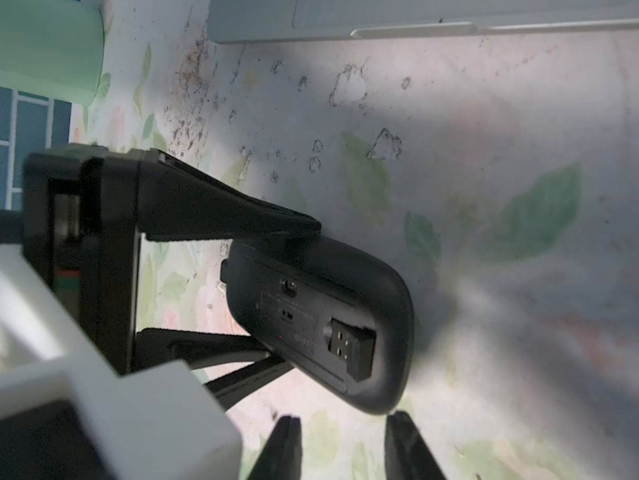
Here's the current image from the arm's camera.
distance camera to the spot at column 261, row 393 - 0.21 metres
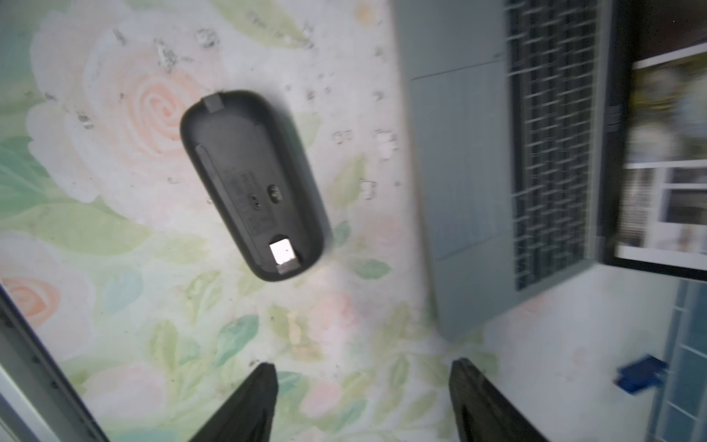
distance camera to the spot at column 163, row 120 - 0.15 metres
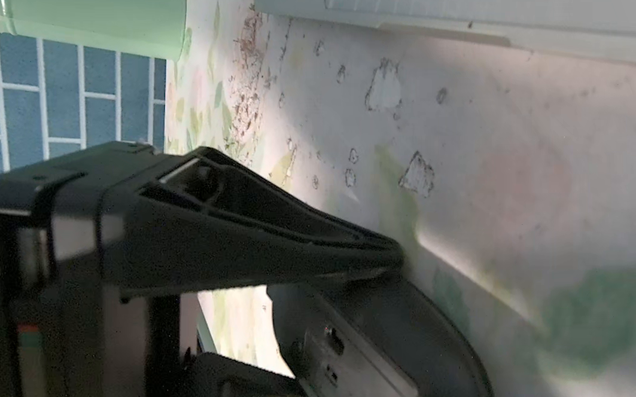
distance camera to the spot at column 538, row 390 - 0.09 metres
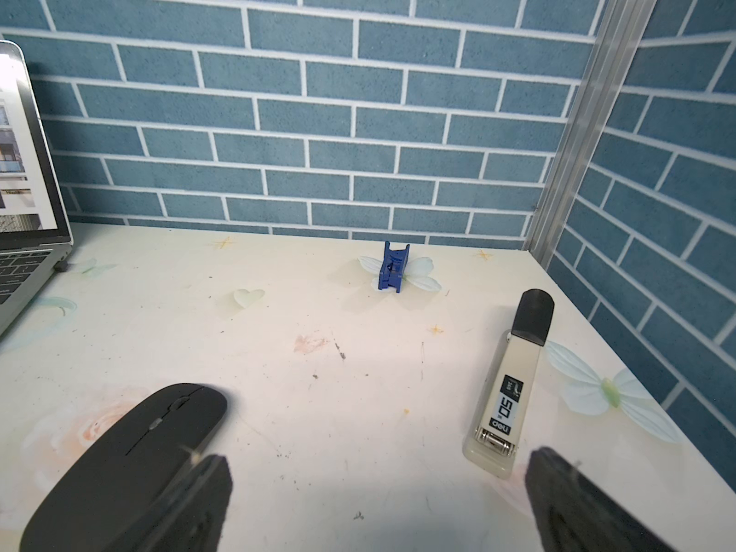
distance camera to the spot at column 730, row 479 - 0.25 metres
